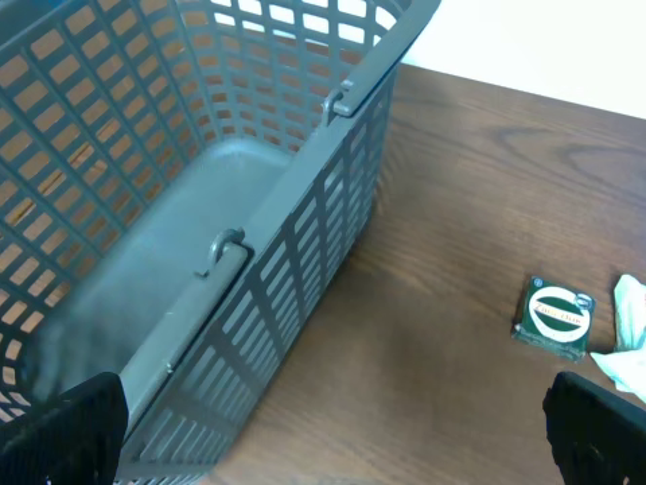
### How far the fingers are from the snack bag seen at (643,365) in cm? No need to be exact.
41 centimetres.

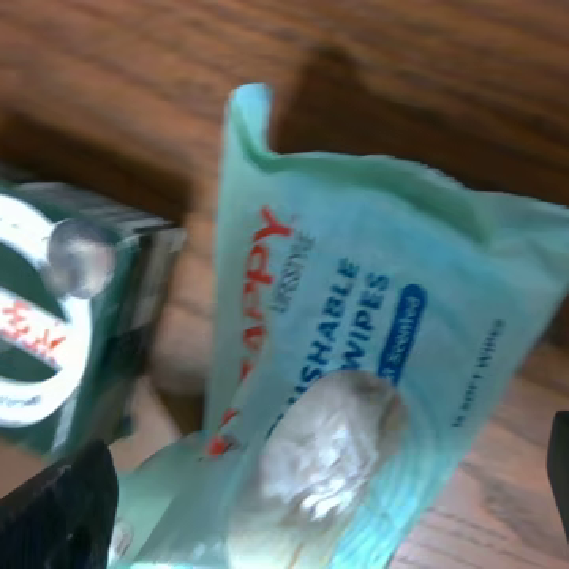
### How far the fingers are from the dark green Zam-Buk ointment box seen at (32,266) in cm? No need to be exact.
8 centimetres.

